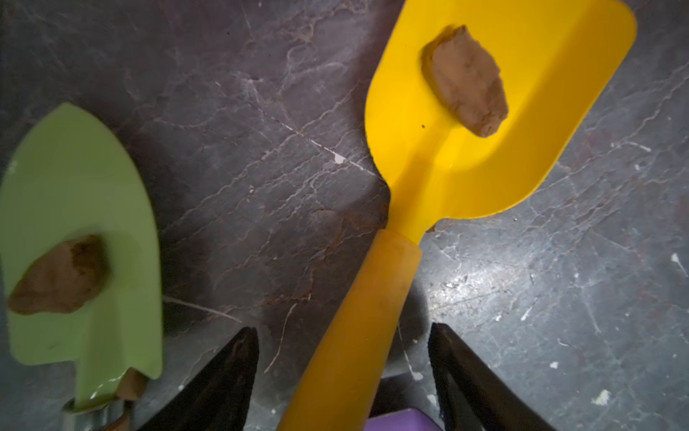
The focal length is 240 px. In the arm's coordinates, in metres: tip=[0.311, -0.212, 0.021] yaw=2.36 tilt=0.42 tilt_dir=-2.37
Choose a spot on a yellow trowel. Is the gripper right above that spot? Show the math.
Yellow trowel: pixel (558, 47)
Spot straight below the gripper: (343, 332)
Gap right in the picture: about 0.080 m
Gap up in the picture: about 0.106 m
Picture right, in the arm's axes = (cos(yaw), sin(yaw)) = (cos(2.36), sin(2.36)) = (-0.710, 0.704)
Picture up, in the arm's axes = (-sin(yaw), cos(yaw)) = (-0.704, -0.710)
Move = gap right * picture right + gap up * picture up = 0.080 * (-0.710, 0.704) + 0.106 * (-0.704, -0.710) = (-0.131, -0.019) m
Goal = tip + move = (0.311, -0.212) + (-0.131, -0.019) = (0.180, -0.231) m
Distance to move = sqrt((-0.131)^2 + (-0.019)^2) = 0.132 m
Lined up (within 0.02 m)? 0.132 >= 0.02, so no
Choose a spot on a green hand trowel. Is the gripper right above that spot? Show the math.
Green hand trowel: pixel (73, 190)
Spot straight below the gripper: (343, 332)
Gap right in the picture: about -0.102 m
Gap up in the picture: about 0.056 m
Picture right, in the arm's axes = (cos(yaw), sin(yaw)) = (cos(2.36), sin(2.36)) = (-0.710, 0.704)
Picture up, in the arm's axes = (-sin(yaw), cos(yaw)) = (-0.704, -0.710)
Move = gap right * picture right + gap up * picture up = -0.102 * (-0.710, 0.704) + 0.056 * (-0.704, -0.710) = (0.033, -0.112) m
Goal = tip + move = (0.311, -0.212) + (0.033, -0.112) = (0.344, -0.324) m
Distance to move = sqrt(0.033^2 + (-0.112)^2) = 0.117 m
Lined up (within 0.02 m)? 0.117 >= 0.02, so no
